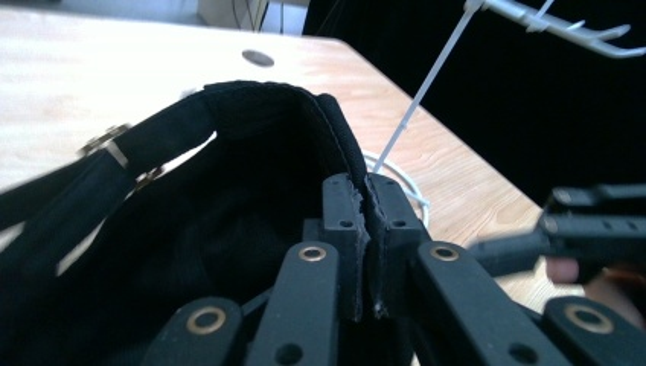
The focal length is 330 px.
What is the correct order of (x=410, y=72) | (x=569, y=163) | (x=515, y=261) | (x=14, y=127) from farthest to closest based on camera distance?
(x=410, y=72) > (x=569, y=163) > (x=14, y=127) > (x=515, y=261)

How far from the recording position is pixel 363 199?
0.106 m

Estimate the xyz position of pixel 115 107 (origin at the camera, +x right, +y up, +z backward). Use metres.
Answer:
(-0.194, 0.071, -0.306)

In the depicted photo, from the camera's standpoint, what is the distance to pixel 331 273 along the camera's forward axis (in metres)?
0.064

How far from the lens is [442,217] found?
1.223ft

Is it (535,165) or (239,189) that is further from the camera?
(535,165)

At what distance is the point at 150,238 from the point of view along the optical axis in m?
0.174

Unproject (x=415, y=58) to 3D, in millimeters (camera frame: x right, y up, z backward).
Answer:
(329, 446, -1181)

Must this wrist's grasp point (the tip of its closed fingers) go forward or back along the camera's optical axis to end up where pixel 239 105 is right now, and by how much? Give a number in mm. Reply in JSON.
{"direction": "forward", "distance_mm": 32}

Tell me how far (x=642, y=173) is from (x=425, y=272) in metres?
1.155

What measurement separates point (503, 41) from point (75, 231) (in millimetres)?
1148

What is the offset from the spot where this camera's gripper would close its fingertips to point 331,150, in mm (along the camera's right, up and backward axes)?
(-6, 20, -15)

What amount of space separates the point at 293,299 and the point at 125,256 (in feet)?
0.502

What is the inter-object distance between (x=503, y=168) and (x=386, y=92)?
0.705 meters

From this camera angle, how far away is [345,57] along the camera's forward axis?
0.618 metres

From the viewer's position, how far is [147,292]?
0.587 feet

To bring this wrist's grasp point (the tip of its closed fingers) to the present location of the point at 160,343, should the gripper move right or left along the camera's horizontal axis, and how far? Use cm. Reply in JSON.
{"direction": "left", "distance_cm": 3.4}

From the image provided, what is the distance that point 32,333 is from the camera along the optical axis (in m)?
0.150

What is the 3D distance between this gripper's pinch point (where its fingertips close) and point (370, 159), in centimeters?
29.6

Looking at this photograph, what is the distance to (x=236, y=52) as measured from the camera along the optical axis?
1.560ft

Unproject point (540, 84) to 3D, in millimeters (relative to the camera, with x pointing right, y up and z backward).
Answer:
(620, 282, -939)

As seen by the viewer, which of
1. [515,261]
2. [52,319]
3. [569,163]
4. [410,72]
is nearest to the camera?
[515,261]

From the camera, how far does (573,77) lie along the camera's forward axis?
887 mm

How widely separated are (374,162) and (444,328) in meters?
0.348

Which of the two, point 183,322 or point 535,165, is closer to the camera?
point 183,322

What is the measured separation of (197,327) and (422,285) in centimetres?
4.3

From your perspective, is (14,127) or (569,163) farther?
(569,163)
